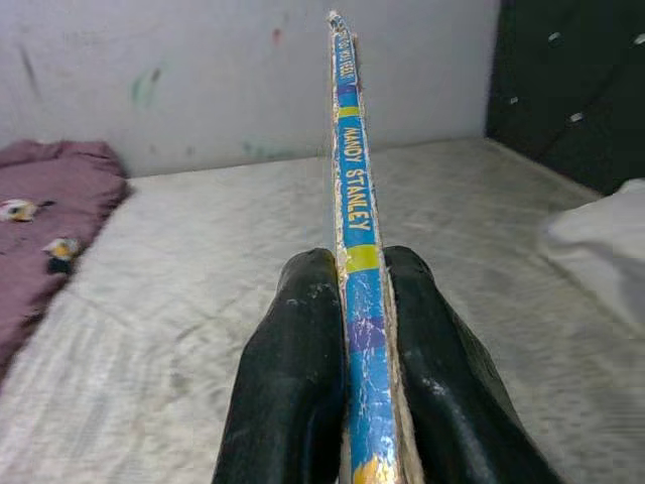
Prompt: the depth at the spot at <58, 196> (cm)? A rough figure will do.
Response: 109 cm.

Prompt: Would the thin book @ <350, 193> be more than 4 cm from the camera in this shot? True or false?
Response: True.

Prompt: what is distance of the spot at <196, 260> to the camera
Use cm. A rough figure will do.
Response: 85 cm.

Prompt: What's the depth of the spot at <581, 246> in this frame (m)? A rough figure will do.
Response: 0.67 m.

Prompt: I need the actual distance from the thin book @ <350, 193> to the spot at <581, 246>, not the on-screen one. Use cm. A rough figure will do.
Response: 71 cm.

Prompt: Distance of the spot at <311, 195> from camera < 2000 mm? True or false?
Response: True.

